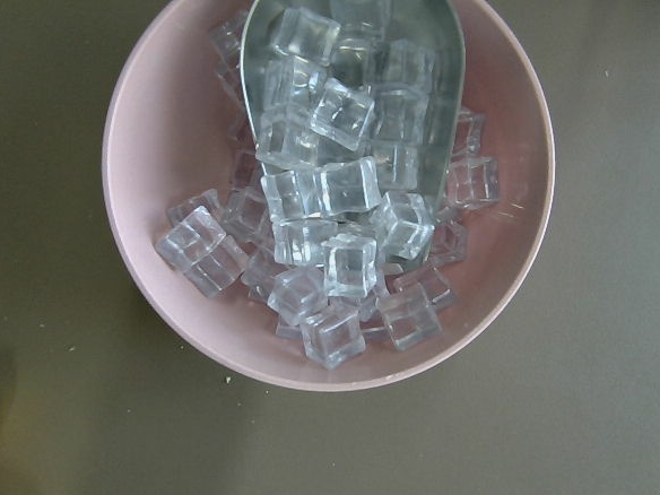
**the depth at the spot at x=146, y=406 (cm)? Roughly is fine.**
about 33 centimeters

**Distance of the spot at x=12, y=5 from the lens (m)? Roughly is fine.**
about 0.33 meters

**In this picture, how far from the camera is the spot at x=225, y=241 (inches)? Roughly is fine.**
about 11 inches

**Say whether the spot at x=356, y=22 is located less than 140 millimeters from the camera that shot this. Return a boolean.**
false

